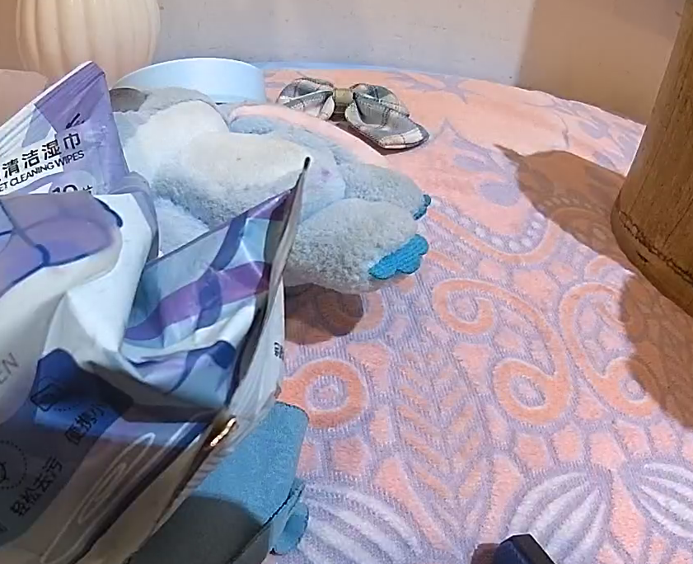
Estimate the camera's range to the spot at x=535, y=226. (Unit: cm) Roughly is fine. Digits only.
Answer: 20
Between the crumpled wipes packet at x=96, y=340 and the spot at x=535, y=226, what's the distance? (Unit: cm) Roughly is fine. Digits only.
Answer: 19
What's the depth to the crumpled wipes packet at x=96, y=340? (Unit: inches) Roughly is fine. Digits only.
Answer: 2
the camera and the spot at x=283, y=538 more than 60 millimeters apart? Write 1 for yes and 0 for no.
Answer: 1
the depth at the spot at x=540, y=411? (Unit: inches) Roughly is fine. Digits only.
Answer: 5
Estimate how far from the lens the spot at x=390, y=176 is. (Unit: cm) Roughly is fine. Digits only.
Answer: 15
